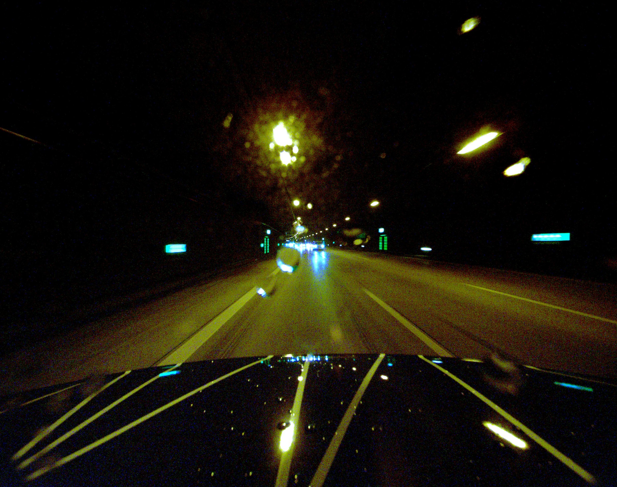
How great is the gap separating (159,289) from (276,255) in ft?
79.7

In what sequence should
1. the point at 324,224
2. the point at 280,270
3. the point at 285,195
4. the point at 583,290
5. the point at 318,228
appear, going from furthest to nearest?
the point at 318,228 → the point at 324,224 → the point at 285,195 → the point at 280,270 → the point at 583,290

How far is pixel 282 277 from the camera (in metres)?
10.8

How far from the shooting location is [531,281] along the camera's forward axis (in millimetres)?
7851

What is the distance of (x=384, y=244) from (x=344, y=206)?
478 inches

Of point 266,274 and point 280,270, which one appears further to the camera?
point 280,270

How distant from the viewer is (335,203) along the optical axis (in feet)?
61.6

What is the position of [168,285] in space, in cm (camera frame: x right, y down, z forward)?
(-557, 156, 856)

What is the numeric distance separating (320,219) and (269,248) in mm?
9103

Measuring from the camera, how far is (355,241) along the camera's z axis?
44.9 metres

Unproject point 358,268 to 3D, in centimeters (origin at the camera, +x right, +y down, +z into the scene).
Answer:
(296, 138, 1321)

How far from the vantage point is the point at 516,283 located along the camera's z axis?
766cm

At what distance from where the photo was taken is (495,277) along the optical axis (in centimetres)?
889

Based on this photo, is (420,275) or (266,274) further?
(266,274)

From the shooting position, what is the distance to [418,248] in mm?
20454

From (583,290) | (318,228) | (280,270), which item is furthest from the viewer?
(318,228)

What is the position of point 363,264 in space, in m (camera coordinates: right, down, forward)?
(3.85, 1.32, 15.61)

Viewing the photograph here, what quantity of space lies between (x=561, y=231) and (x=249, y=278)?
1376 cm

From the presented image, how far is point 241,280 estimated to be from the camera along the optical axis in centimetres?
1027

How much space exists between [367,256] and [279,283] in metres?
15.5

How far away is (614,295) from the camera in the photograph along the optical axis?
19.2ft

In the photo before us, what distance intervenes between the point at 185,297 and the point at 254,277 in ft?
13.7
